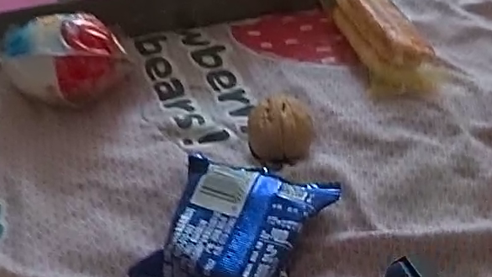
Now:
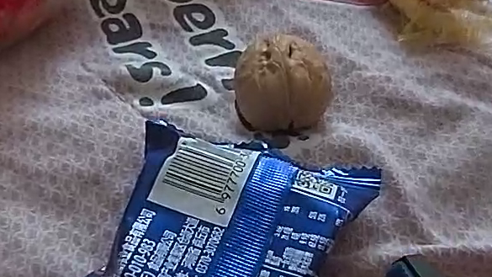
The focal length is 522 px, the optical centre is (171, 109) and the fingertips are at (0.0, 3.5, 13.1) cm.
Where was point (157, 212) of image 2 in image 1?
[195, 209]
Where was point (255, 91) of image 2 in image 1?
[260, 134]
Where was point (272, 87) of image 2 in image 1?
[271, 131]
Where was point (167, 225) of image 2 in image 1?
[202, 216]
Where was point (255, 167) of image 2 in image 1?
[255, 182]
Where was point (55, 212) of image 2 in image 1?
[129, 214]
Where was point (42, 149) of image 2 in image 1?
[118, 174]
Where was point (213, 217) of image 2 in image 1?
[229, 212]
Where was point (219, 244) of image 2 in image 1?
[232, 227]
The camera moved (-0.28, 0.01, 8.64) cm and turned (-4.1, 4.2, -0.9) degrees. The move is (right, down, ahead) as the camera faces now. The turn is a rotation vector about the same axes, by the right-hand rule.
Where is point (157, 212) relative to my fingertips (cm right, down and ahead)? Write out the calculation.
In image 1: (195, 209)
Lens distortion: small
Without the rotation = (195, 209) rotated by (4.1, -4.2, 0.9) degrees = (155, 171)
Parallax in y = 171 − 212 = -41 px
Pixels from centre = 171 − 109 = 62 px
Depth = (focal length × move down − pixels from centre × move ahead) / parallax = (522 × 0.01 − 62 × 8.64) / (-41) = (5.22 − 535.68) / (-41) = -530.46 / (-41) = 12.9 cm
Right of the camera = (x − centre x) × depth / focal length = (157 − 171) × 12.9 / 522 = -0.3 cm
Down from the camera = (y − centre y) × depth / focal length = (212 − 109) × 12.9 / 522 = 2.5 cm
Offset = (right, down, depth) − fingertips = (-0.3, 2.5, 12.9) − (0.0, 3.5, 13.1) = (-0.3, -1.0, -0.2) cm
Between the fingers? yes
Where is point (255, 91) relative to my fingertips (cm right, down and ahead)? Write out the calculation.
In image 1: (260, 134)
Lens distortion: small
Without the rotation = (260, 134) rotated by (4.1, -4.2, 0.9) degrees = (221, 98)
Parallax in x = 221 − 255 = -34 px
Pixels from centre = 221 − 171 = 50 px
Depth = (focal length × move right − pixels from centre × move ahead) / parallax = (522 × (-0.28) − 50 × 8.64) / (-34) = (-146.16 − 432) / (-34) = -578.16 / (-34) = 17.0 cm
Right of the camera = (x − centre x) × depth / focal length = (255 − 171) × 17.0 / 522 = 2.7 cm
Down from the camera = (y − centre y) × depth / focal length = (91 − 109) × 17.0 / 522 = -0.6 cm
Offset = (right, down, depth) − fingertips = (2.7, -0.6, 17.0) − (0.0, 3.5, 13.1) = (2.7, -4.1, 3.9) cm
Between the fingers? no
